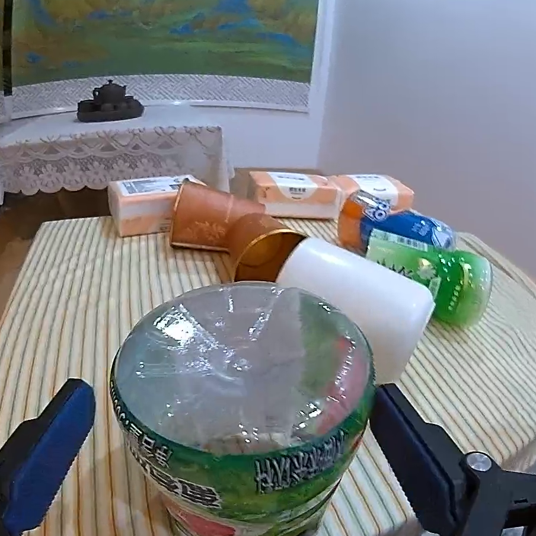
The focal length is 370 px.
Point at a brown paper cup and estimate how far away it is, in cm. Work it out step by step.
Location: (206, 213)
Edges: (205, 249), (224, 192)
Apparent size = sqrt((224 - 205)**2 + (249 - 192)**2) = 60 px
Actual size ~ 5.9 cm
Distance from the camera = focal length * actual size / apparent size = 370 * 5.9 / 60 = 36.4 cm
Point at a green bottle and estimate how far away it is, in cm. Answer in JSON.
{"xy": [456, 279], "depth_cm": 26.7}
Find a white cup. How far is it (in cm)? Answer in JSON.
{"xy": [390, 306], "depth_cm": 20.3}
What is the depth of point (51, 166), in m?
0.96
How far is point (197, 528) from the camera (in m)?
0.11
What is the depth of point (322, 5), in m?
1.46
